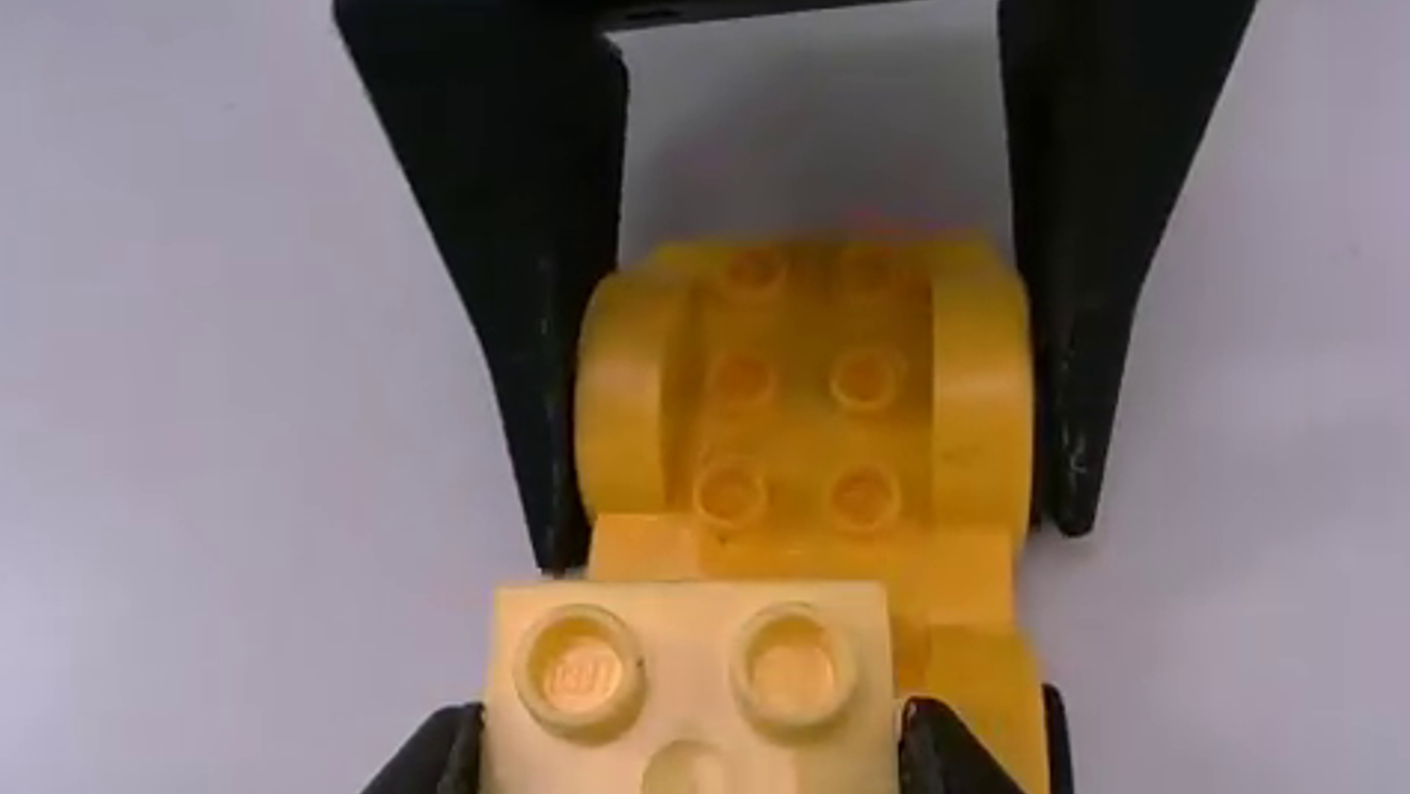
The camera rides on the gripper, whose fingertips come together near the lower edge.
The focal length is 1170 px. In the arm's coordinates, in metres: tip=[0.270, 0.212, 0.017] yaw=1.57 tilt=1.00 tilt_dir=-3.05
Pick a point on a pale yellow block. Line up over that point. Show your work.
Pale yellow block: at (691, 783)
Where the gripper would land: (696, 771)
Gap right in the picture ≈ 0.000 m
Gap up in the picture ≈ -0.002 m
Picture right, in the arm's axes = (cos(yaw), sin(yaw)) = (cos(1.57), sin(1.57)) = (0.001, 1.000)
Picture up, in the arm's axes = (-sin(yaw), cos(yaw)) = (-1.000, 0.001)
Move = gap right × picture right + gap up × picture up = 0.000 × (0.001, 1.000) + (-0.002) × (-1.000, 0.001) = (0.002, 0.000) m
Goal = tip + move = (0.270, 0.212) + (0.002, 0.000) = (0.272, 0.212) m
Distance to move = √(0.002² + 0.000²) = 0.002 m
Lined up to begin with (within 0.02 m)? 0.002 < 0.02, so yes
